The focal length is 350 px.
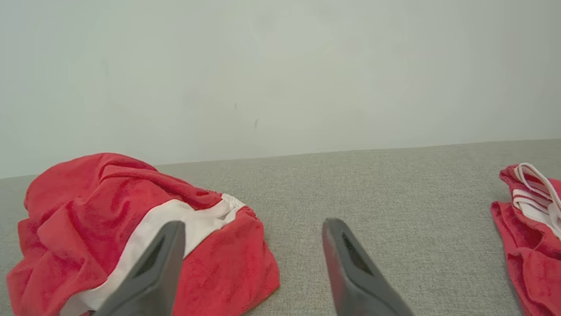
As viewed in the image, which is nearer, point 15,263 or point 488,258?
point 488,258

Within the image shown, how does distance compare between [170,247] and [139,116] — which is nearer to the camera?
[170,247]

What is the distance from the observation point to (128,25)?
0.604m

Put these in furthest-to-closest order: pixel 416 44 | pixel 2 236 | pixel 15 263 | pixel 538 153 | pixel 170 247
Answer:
pixel 416 44
pixel 538 153
pixel 2 236
pixel 15 263
pixel 170 247

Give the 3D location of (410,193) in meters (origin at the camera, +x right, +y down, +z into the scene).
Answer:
(0.126, 0.035, 0.338)

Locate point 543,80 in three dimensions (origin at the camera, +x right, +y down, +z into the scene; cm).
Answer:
(41.8, -12.3, 56.7)

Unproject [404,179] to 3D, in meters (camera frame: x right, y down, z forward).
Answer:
(0.130, 0.023, 0.365)

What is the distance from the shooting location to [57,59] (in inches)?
25.38

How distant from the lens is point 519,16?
53.5cm

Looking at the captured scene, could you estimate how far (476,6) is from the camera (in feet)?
1.761

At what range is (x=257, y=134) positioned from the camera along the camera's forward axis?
2.172 feet

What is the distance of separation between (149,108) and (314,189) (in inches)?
17.10

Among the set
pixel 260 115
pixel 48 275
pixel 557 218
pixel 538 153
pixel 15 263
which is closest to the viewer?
pixel 48 275

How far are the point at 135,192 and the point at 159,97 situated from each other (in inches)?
18.19

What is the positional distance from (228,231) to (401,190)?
19.1 cm

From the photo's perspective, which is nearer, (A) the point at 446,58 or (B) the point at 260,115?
(A) the point at 446,58

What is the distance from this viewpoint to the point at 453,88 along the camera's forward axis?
0.588 meters

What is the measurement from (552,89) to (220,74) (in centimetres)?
54.5

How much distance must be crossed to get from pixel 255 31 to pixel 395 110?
0.273 m

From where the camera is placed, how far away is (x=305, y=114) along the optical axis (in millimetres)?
635

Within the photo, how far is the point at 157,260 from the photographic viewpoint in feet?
0.280

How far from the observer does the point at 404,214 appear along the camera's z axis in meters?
0.305

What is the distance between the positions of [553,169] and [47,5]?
789 millimetres
